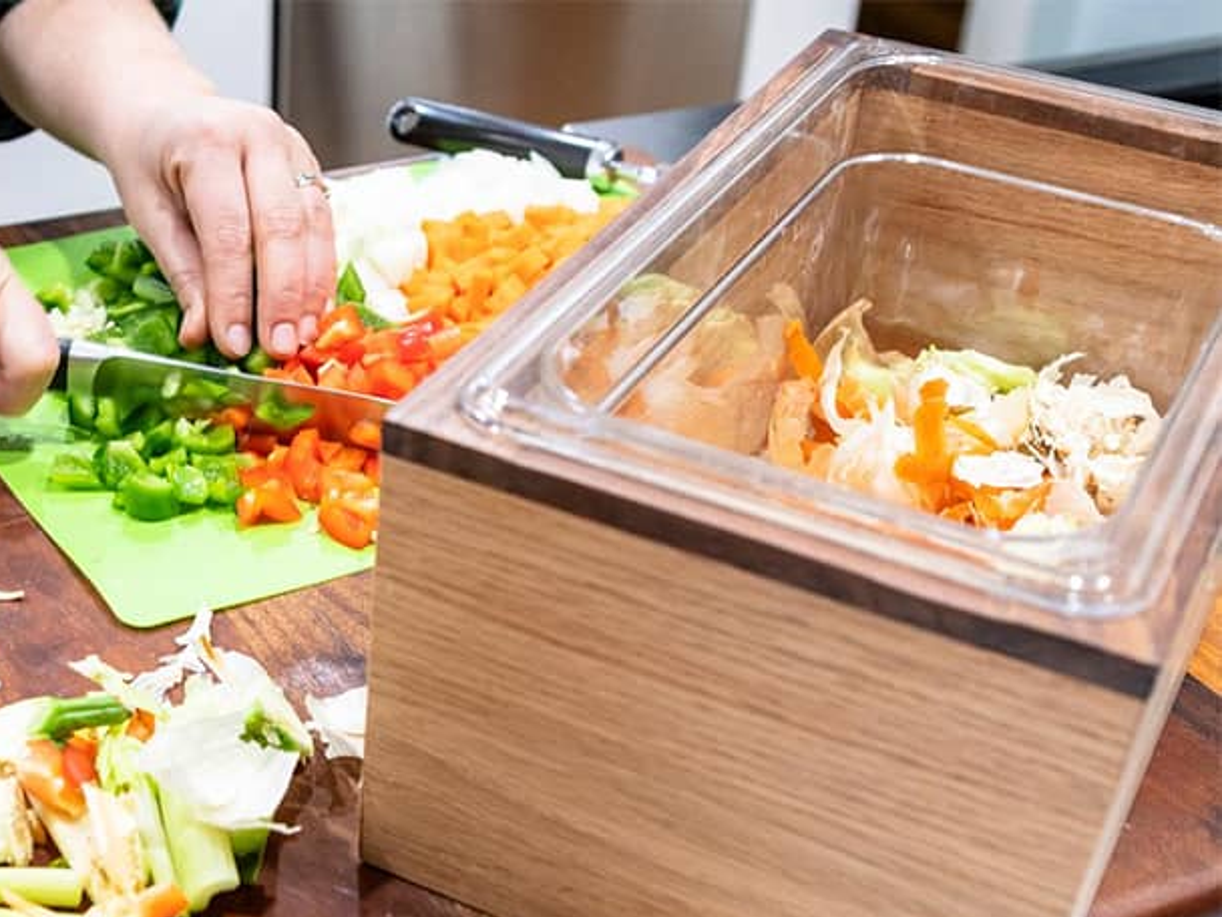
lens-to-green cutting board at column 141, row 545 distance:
1.30 m
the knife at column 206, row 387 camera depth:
1.39 m
